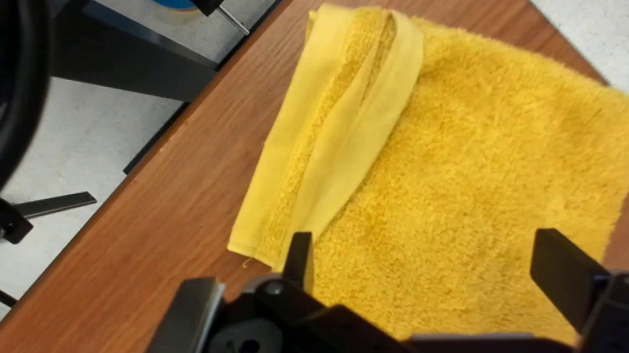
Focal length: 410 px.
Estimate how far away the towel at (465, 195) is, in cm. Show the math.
Actual span: about 17.9 cm
Edge pixels: (273, 126), (606, 246)
Span in the image = sqrt((606 - 273)^2 + (246 - 126)^2) = 354 px
Depth = focal length * actual span / span in the image = 410 * 17.9 / 354 = 20.7 cm
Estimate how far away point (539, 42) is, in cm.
19.7
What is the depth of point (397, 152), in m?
0.20
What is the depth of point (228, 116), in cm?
20.8
